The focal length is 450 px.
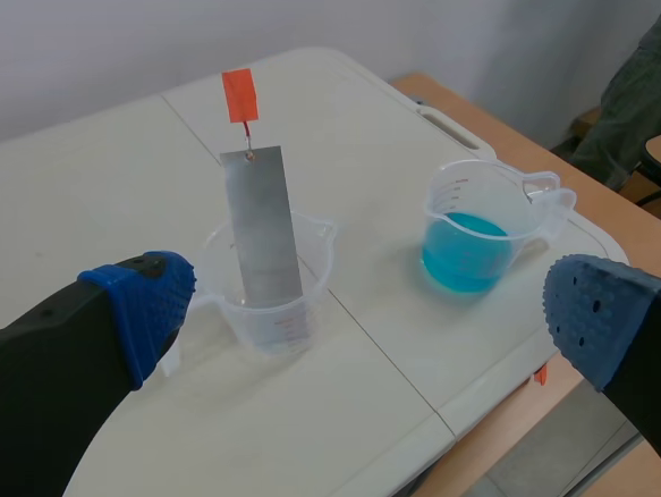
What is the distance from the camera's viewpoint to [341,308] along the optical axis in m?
0.385

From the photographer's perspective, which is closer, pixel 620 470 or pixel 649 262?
pixel 620 470

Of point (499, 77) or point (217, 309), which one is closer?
point (217, 309)

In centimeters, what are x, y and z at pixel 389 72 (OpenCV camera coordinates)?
(13.7, -41.0, 104.2)

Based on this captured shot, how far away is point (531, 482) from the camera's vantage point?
1081mm

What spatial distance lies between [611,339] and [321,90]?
579mm

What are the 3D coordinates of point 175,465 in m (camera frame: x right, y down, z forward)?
(-0.106, 0.149, 0.299)

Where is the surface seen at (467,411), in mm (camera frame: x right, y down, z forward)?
(102, 121, 327)

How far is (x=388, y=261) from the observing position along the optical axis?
421 millimetres

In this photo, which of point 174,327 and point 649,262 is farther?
point 649,262

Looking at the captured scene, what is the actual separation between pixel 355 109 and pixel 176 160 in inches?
9.28

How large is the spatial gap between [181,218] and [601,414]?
4.200 feet

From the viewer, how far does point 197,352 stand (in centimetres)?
35.6

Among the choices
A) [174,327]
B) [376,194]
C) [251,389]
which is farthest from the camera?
[376,194]

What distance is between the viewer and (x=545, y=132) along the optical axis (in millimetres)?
1851

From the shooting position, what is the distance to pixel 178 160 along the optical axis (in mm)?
508

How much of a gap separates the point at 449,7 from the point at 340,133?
2.222 feet

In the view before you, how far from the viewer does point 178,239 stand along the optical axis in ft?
1.418

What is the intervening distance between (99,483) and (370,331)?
0.222m

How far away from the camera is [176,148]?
1.717 ft

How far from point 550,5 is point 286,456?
1424mm

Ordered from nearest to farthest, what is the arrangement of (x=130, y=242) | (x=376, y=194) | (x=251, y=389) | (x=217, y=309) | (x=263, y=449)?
(x=263, y=449), (x=251, y=389), (x=217, y=309), (x=130, y=242), (x=376, y=194)

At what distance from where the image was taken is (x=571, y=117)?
6.299 feet
